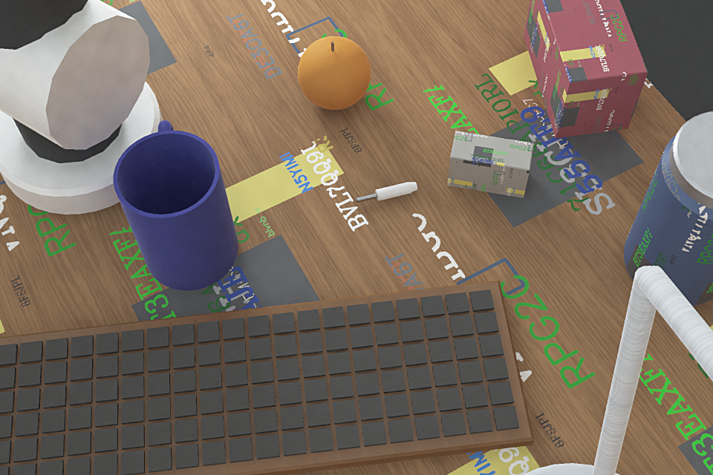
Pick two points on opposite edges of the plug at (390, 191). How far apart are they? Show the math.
Physical size ≈ 5.2 cm
Opposite edges: (356, 200), (416, 185)
Apparent size = √((416 − 356)² + (200 − 185)²) = 62 px
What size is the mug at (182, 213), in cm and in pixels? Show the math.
Physical size ≈ 12.9 cm
Opposite edges: (149, 134), (212, 283)
Apparent size = √((212 − 149)² + (283 − 134)²) = 162 px
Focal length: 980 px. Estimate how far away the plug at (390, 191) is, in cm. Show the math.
Distance from the camera = focal length × physical size / apparent size = 980 × 5.2 / 62 = 82.2 cm
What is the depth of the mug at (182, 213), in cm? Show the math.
Distance from the camera = focal length × physical size / apparent size = 980 × 12.9 / 162 = 78.0 cm
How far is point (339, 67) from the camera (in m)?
0.820
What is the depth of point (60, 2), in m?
0.674
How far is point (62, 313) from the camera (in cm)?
77.0
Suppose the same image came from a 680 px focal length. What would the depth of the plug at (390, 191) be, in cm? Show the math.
Distance from the camera = focal length × physical size / apparent size = 680 × 5.2 / 62 = 57.0 cm
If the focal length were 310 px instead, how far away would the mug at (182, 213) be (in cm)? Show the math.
Distance from the camera = focal length × physical size / apparent size = 310 × 12.9 / 162 = 24.7 cm
